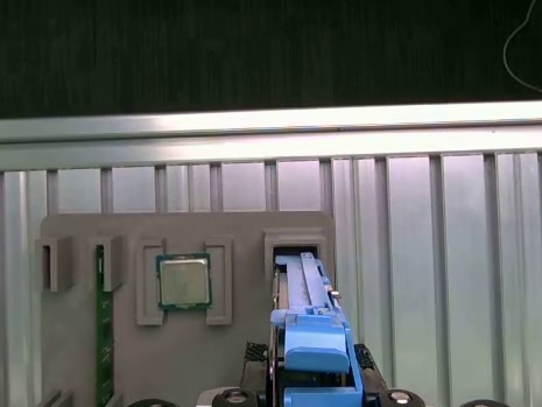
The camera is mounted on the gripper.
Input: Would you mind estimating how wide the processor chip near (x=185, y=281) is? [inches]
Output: Approx. 1.4 in.
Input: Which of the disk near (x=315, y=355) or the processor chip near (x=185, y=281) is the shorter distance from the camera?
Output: The disk.
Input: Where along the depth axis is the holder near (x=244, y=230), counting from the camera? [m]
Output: Approx. 0.323 m.
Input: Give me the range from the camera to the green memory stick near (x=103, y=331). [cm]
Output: Approx. 30.6 cm.
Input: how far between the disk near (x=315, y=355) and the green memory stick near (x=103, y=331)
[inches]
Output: Approx. 9.0 in.
